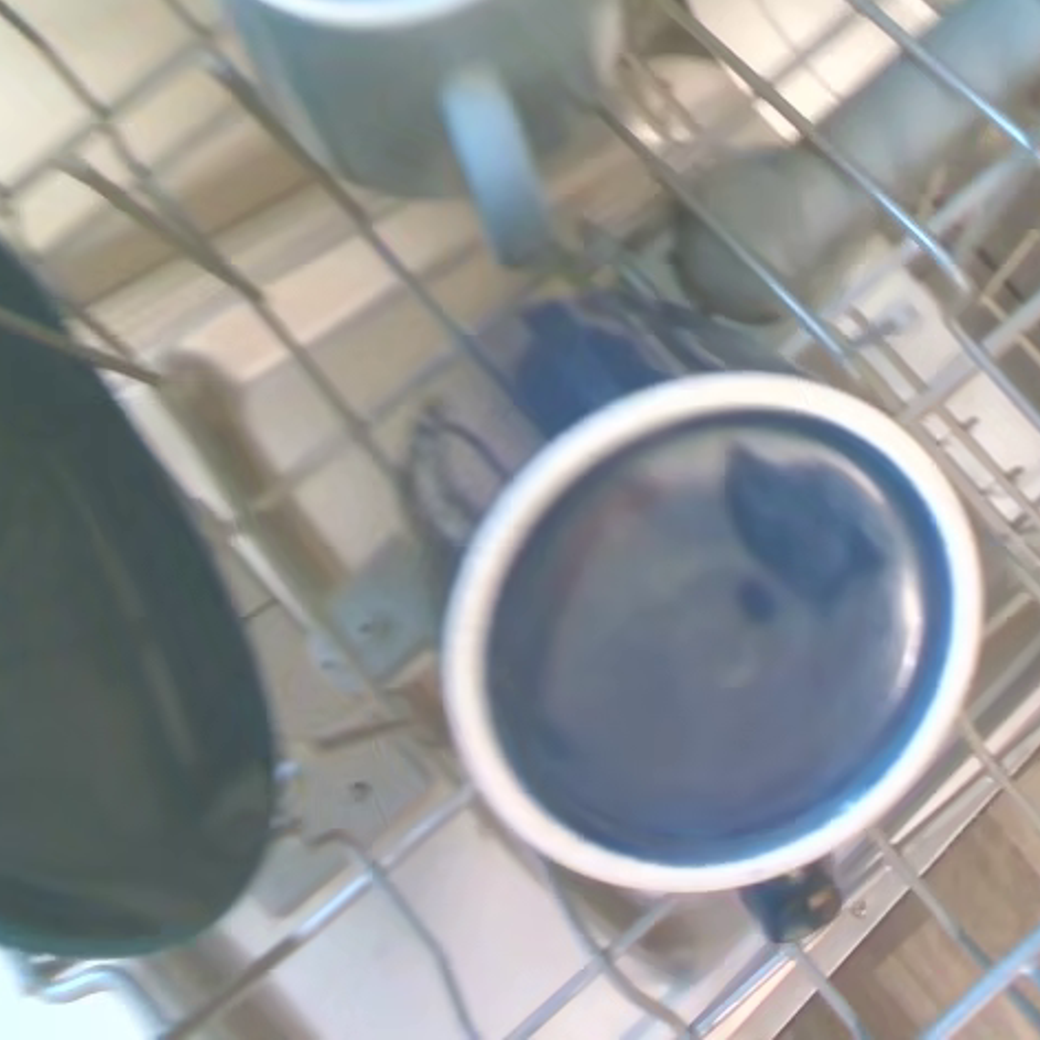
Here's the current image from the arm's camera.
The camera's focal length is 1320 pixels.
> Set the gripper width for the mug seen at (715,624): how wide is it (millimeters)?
83 mm
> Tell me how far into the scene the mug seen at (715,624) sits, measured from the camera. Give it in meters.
0.204 m
